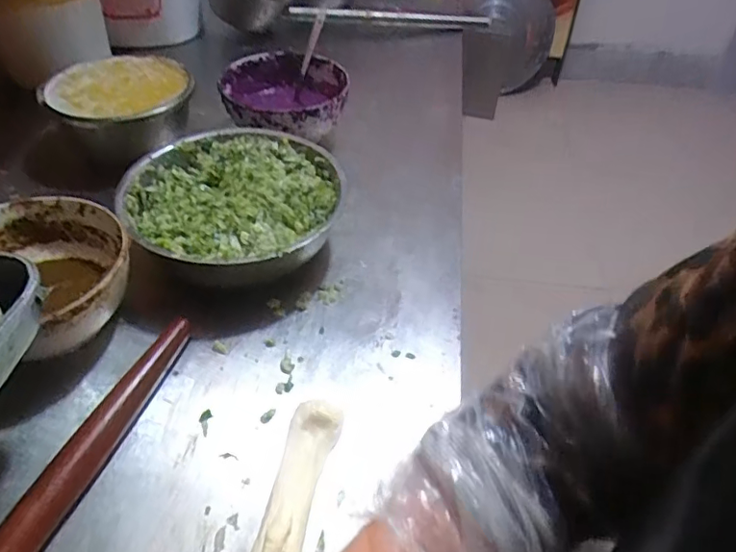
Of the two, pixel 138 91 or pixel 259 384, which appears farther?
pixel 138 91

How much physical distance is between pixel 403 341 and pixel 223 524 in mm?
229

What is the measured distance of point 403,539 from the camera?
28.5cm

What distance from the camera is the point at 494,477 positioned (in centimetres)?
29.3

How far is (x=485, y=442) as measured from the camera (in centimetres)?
30.7

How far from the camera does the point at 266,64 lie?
83.7 centimetres

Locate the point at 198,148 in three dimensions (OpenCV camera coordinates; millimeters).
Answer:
(-210, -158, 668)

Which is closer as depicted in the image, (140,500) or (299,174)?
(140,500)

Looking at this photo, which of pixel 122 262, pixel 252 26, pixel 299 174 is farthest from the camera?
pixel 252 26

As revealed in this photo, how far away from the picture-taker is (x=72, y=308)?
1.468ft

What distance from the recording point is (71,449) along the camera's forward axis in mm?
446

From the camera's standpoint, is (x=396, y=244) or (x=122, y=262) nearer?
(x=122, y=262)

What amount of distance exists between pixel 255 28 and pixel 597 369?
1.050 metres

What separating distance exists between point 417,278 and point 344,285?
81 mm

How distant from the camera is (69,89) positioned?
727mm

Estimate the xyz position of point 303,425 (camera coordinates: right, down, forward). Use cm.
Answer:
(-5.4, 12.4, 44.9)

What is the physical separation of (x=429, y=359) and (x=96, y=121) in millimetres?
514

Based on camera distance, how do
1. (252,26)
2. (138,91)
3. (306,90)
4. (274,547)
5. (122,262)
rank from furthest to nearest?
(252,26)
(306,90)
(138,91)
(122,262)
(274,547)

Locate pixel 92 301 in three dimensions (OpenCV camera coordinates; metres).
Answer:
(-0.233, 0.022, 0.457)

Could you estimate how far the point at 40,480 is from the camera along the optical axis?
1.398ft

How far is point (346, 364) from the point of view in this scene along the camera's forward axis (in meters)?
0.519

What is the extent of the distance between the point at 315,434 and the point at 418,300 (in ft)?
0.644

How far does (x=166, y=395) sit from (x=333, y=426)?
15.5 cm
